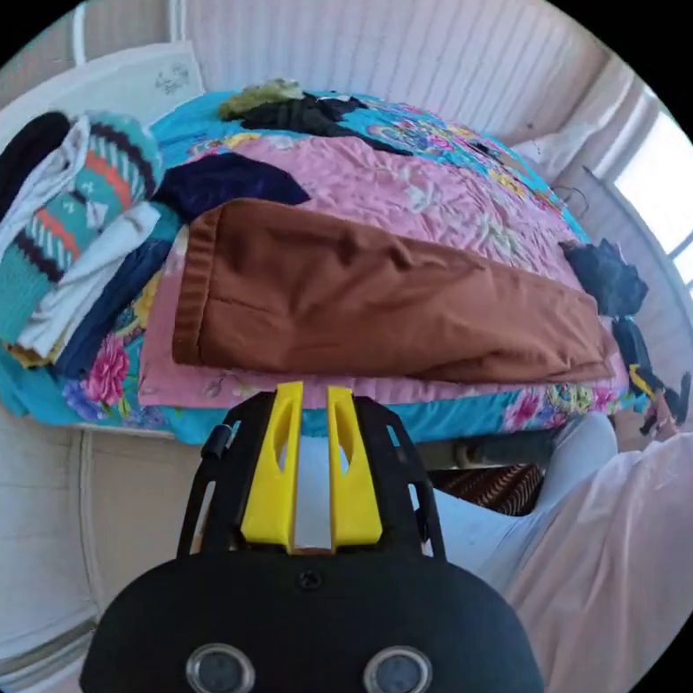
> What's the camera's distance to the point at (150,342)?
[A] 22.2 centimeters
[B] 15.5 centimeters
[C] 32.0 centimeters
C
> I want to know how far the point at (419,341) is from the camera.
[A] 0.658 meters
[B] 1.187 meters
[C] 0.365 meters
C
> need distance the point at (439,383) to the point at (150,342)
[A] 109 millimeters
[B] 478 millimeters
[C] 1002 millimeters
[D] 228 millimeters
B
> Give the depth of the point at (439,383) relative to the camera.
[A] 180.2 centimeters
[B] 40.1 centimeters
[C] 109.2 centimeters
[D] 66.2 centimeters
B
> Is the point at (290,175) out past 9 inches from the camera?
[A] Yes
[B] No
A
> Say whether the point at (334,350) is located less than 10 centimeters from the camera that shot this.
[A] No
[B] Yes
A
